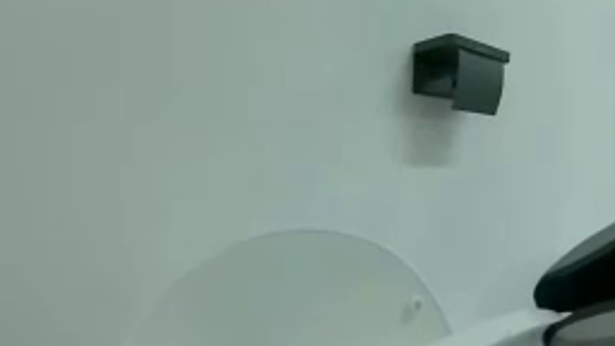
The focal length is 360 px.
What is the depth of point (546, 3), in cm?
87.8
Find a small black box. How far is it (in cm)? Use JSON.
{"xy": [457, 70], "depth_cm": 60.3}
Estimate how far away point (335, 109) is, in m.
0.600
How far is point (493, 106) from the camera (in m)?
0.674
